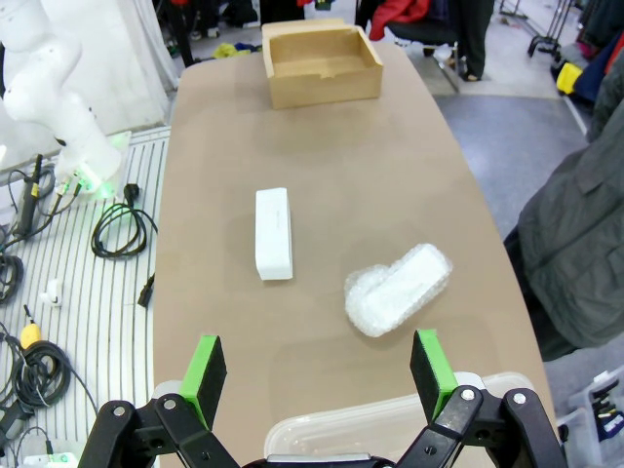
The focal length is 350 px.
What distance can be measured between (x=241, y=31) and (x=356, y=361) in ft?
9.352

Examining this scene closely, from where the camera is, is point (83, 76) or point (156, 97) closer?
point (83, 76)

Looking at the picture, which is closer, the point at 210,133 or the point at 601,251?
the point at 601,251

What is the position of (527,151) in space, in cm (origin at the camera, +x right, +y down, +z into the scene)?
(135.3, -56.5, 190.8)

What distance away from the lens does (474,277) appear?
1.759ft

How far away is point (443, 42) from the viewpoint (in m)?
1.863

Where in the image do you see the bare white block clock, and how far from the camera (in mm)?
(273, 235), 503 mm

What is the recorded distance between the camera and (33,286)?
692 millimetres

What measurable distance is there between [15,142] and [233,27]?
1941mm

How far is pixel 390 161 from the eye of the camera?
656 millimetres

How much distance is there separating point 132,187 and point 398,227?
618 mm

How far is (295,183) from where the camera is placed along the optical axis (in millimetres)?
636

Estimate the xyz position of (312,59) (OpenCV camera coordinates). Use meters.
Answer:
(0.000, -0.460, 0.825)

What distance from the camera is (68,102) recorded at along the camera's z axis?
61.7 cm

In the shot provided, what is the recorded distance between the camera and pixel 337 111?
0.727 meters

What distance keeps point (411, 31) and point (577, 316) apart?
188.9cm

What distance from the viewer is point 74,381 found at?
586 mm

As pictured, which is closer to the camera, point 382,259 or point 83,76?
point 382,259

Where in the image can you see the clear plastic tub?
(389, 429)
